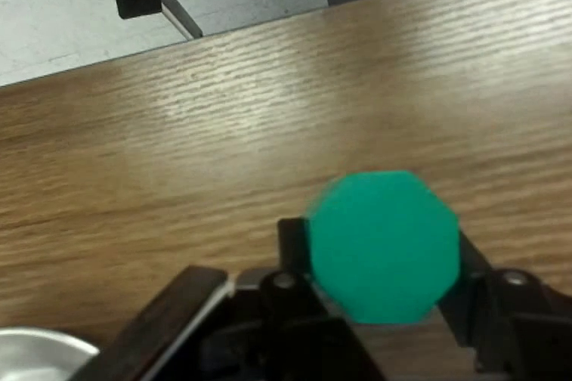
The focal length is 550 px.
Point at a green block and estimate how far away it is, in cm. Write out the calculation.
Location: (384, 246)
Edges: (381, 172), (386, 324)
Size in the image = √((386 − 381)² + (324 − 172)²) = 152 px
True size ≈ 3.8 cm
Distance from the camera = focal length × true size / size in the image = 550 × 3.8 / 152 = 13.8 cm
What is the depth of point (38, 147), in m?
0.24
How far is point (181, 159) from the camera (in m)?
0.23
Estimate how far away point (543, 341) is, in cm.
9.9
